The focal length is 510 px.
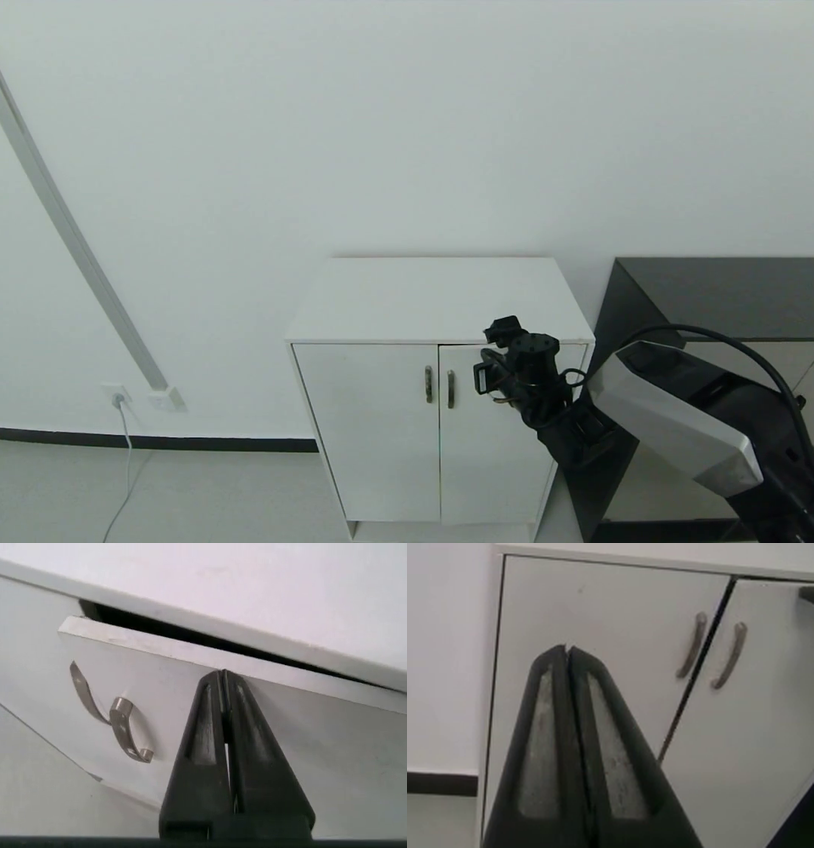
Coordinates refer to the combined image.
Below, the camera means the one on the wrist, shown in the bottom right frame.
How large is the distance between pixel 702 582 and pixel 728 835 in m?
0.52

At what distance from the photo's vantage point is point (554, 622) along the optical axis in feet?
1.83

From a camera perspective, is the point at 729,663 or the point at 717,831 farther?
the point at 717,831

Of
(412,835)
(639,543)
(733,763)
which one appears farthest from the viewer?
(412,835)

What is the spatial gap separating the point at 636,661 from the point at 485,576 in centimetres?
32.4

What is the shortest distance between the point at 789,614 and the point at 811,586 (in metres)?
0.04

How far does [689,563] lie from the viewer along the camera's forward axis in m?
0.55

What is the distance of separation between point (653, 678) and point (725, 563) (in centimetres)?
16.1

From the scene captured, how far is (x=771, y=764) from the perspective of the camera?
808 millimetres

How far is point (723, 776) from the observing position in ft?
2.65

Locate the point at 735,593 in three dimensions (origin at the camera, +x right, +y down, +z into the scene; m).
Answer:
(0.135, -0.113, 0.589)

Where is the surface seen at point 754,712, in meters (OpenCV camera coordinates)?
(0.189, 0.023, 0.723)

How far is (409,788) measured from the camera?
1105 millimetres

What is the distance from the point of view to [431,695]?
0.96 meters

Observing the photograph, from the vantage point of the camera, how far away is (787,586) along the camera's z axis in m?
0.60

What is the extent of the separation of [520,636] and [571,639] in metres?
0.06

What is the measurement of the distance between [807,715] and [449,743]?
2.262ft

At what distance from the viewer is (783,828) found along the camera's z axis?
1.14 metres

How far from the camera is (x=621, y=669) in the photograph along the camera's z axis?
624mm

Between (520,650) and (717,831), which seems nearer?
(520,650)

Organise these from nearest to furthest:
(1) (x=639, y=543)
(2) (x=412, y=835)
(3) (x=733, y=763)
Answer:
(1) (x=639, y=543) → (3) (x=733, y=763) → (2) (x=412, y=835)

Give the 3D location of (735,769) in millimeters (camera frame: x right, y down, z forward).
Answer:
(182, 111, 801)
